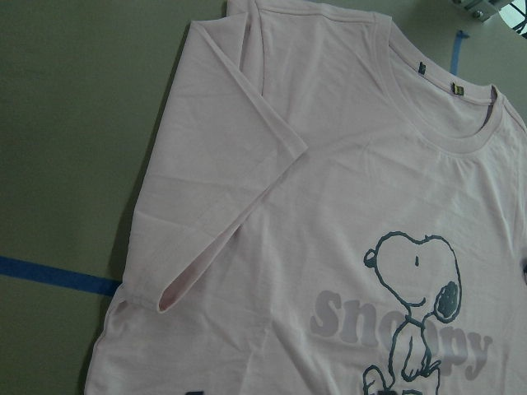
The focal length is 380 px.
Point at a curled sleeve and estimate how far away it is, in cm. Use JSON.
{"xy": [224, 146], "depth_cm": 29.0}
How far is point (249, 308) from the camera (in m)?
0.278
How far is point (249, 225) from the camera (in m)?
0.289
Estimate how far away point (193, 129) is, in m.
0.281
